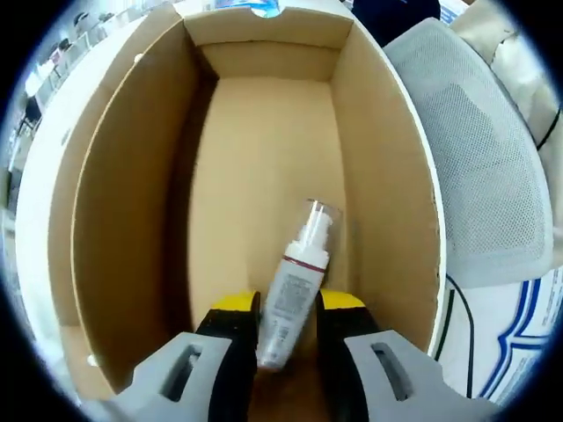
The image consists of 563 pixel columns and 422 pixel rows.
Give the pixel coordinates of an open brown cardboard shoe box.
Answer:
(123, 202)

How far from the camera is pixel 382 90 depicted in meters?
0.08

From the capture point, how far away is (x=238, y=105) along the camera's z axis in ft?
0.50

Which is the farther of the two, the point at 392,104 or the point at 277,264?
the point at 277,264

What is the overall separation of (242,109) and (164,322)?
7.73 inches

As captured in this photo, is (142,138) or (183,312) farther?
(183,312)

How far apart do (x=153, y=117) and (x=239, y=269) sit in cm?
12.7

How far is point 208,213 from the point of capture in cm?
13.1

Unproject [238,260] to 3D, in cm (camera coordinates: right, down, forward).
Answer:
(-3.6, 3.7, 12.7)

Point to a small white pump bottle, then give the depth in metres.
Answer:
[301,259], 0.106 metres

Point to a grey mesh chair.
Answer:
[493,167]

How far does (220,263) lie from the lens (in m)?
0.12

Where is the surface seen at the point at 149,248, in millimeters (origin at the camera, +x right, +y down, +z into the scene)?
(-95, 27, 100)

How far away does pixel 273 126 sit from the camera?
0.500ft

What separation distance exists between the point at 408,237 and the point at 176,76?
0.649 ft

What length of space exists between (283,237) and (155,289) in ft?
0.34

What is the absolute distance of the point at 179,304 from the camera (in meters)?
0.11

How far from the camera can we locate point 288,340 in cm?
8.6

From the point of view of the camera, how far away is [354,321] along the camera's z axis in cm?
6.7

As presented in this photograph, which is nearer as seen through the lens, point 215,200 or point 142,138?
point 142,138
